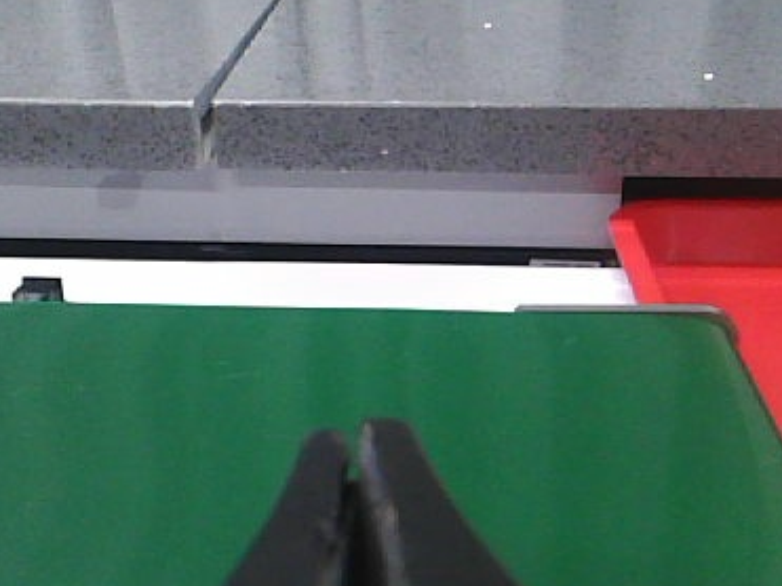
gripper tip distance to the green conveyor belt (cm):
23
